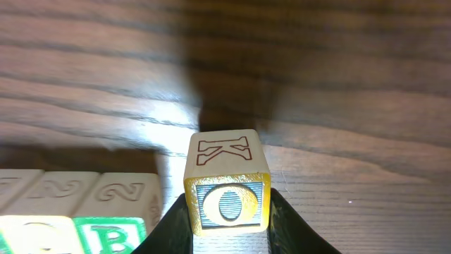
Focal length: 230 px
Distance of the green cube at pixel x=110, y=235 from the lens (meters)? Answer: Looks like 0.100 meters.
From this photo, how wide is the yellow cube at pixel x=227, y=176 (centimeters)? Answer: Around 3.1 centimeters across.
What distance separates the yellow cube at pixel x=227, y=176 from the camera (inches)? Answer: It's about 3.2 inches away.
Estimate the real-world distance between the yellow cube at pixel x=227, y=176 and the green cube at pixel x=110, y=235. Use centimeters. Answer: My estimate is 6.3 centimeters.
